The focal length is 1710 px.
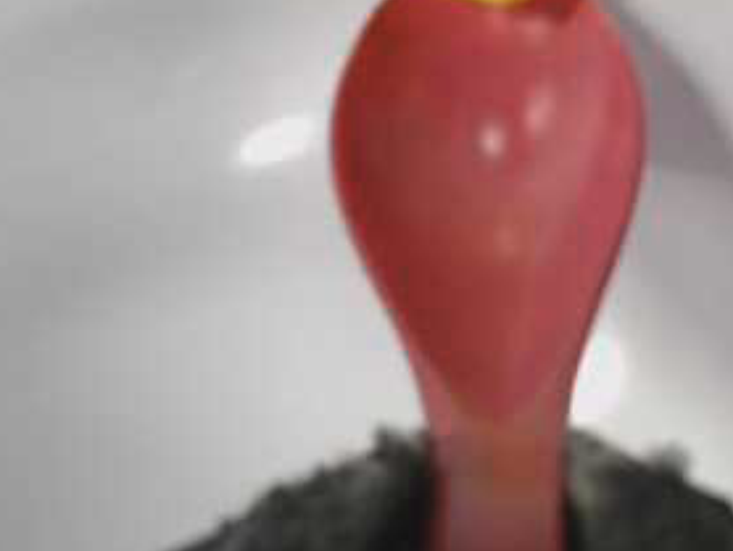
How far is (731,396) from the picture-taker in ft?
0.714

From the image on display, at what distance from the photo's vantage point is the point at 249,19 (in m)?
0.238

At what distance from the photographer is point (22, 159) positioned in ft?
0.779

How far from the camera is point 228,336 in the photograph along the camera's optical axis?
0.253 metres

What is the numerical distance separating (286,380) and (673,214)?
0.205ft

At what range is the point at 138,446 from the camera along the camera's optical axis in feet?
0.819

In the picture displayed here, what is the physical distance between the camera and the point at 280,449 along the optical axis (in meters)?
0.251

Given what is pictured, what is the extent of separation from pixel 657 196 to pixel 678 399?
27 mm

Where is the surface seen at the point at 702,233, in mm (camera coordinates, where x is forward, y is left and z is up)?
(224, -44, 6)

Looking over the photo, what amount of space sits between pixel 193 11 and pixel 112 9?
0.011 metres

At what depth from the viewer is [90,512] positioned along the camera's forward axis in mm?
245

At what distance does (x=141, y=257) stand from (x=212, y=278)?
0.034 feet

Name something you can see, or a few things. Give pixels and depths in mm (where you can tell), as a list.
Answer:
- white bowl (9, 365): 242 mm
- pink-red spoon (489, 212)

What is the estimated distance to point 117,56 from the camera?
23.7cm

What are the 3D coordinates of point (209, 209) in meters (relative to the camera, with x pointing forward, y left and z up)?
(0.251, 0.022, 0.009)
